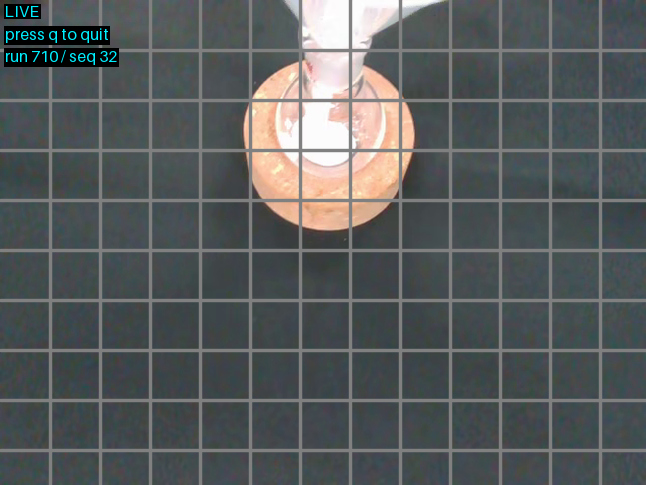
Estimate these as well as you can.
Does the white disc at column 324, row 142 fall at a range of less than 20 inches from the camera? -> Yes
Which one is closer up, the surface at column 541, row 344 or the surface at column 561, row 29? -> surface at column 541, row 344
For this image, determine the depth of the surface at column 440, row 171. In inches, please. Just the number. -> 12.3
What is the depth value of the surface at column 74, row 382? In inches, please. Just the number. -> 10.4
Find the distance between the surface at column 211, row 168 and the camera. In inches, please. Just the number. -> 12.0
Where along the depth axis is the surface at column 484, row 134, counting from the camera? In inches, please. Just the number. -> 12.7
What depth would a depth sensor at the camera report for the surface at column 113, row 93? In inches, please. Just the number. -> 12.4
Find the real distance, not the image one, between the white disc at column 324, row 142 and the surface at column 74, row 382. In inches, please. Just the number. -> 5.9
